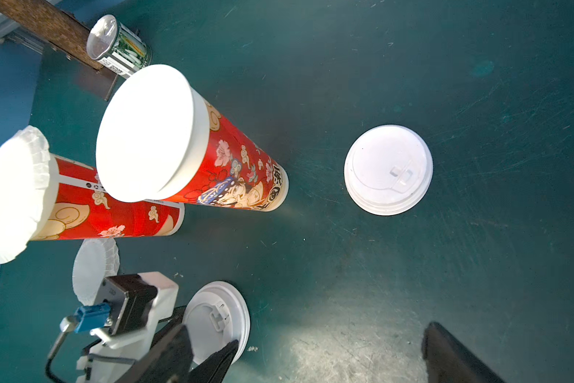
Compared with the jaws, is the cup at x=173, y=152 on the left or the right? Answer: left
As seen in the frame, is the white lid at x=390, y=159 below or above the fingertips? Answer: above
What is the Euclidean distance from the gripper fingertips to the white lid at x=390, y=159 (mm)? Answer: 206mm
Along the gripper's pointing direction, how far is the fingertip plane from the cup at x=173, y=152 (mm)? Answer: 86mm
